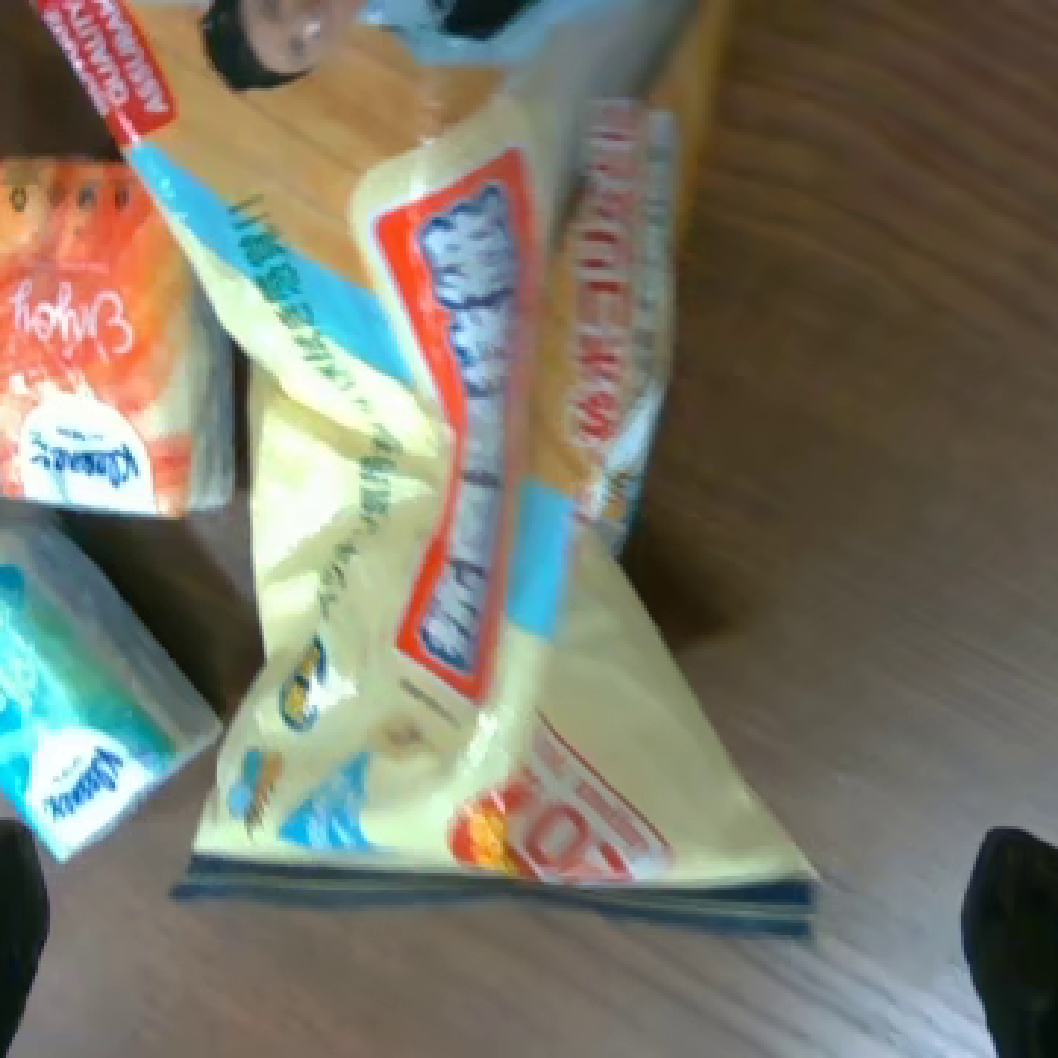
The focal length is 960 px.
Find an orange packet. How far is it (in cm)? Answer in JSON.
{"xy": [107, 342], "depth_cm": 20.0}
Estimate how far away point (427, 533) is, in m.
0.181
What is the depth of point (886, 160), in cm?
18.0
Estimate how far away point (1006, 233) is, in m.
0.177
